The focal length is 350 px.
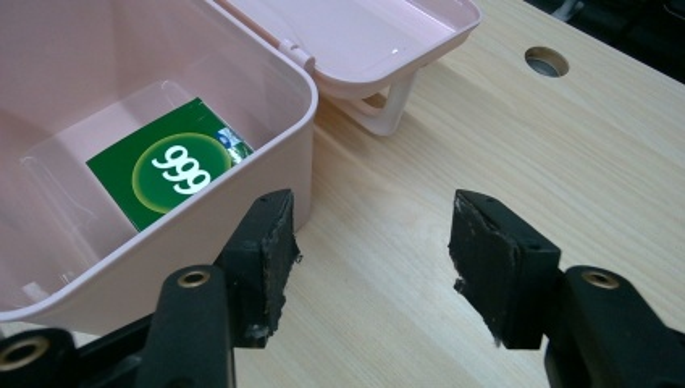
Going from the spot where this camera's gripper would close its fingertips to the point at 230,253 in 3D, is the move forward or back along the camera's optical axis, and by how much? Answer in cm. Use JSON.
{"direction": "back", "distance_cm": 4.1}

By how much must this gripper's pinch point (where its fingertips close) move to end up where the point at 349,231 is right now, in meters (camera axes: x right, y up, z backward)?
(-0.003, -0.023, -0.160)

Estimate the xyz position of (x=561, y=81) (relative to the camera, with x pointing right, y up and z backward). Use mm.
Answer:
(235, 120, -373)

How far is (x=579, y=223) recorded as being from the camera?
0.953ft

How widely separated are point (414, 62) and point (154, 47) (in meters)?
0.22

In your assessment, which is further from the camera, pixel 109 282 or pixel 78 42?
pixel 78 42

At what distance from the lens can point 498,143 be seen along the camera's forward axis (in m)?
0.33

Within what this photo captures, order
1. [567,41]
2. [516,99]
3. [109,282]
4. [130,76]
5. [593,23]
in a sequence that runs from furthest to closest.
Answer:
[593,23], [567,41], [516,99], [130,76], [109,282]

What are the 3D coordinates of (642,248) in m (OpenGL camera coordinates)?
(0.245, -0.044, -0.284)

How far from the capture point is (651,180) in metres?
0.32

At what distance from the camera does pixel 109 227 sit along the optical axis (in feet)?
0.85

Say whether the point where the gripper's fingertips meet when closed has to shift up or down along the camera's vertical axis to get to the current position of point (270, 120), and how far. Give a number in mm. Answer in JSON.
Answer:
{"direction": "up", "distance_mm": 55}

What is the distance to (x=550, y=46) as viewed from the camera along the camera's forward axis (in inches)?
15.85

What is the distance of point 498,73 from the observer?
1.221 feet

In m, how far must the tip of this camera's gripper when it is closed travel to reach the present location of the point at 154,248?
0.09

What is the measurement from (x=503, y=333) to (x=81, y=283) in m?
0.13

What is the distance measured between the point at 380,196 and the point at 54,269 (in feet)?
0.79

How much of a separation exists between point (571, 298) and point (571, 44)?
0.46 metres

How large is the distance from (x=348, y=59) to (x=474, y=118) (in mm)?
166

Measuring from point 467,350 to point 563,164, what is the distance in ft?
0.64

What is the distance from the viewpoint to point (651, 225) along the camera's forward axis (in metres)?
0.29

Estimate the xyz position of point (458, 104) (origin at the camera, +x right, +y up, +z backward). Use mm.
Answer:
(114, 88, -345)

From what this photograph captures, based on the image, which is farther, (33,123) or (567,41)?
(567,41)

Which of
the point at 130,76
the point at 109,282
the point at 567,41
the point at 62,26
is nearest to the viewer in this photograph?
the point at 109,282

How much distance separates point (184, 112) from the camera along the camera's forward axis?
218 millimetres

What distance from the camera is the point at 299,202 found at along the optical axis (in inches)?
9.06
